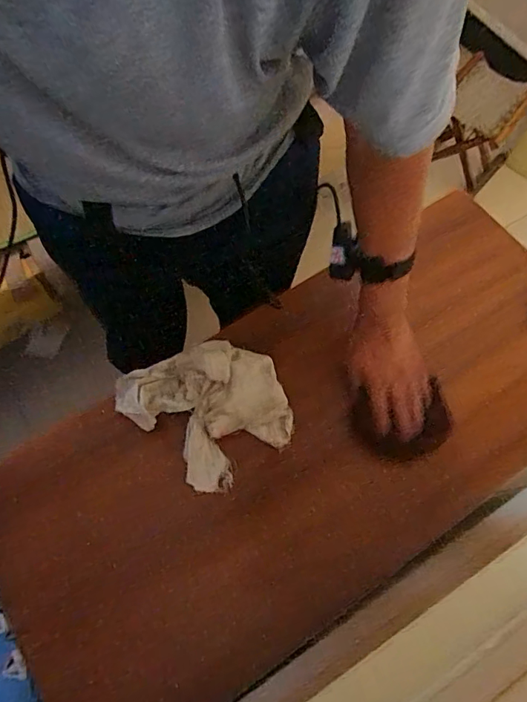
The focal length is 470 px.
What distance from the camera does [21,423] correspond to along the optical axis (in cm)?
112.2

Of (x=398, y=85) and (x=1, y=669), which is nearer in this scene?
(x=398, y=85)

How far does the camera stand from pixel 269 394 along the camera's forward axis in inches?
25.03

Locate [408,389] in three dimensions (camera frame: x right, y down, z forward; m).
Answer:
(0.190, 0.051, 0.608)

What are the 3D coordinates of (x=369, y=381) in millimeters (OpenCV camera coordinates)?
(142, 40, 623)

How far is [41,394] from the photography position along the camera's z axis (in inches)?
46.32

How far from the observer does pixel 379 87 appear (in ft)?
1.007

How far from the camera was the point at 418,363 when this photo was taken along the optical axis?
2.011 ft

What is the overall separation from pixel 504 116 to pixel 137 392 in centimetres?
132.3

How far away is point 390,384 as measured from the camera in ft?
1.996

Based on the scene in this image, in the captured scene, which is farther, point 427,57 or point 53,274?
point 53,274

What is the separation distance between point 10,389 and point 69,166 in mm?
914

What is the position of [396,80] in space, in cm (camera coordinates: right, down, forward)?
(8.2, -16.7, 28.7)

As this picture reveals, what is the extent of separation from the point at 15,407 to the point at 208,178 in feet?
3.018

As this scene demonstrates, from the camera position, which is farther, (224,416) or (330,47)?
(224,416)

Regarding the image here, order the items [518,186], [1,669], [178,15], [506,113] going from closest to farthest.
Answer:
[178,15], [1,669], [506,113], [518,186]

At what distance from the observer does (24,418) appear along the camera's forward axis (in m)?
1.127

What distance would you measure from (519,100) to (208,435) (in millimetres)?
1364

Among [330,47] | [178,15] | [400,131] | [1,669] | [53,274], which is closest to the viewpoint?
[178,15]

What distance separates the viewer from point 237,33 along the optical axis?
253mm

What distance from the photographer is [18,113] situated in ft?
0.981

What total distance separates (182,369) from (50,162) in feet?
1.107

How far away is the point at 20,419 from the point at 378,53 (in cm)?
111.8
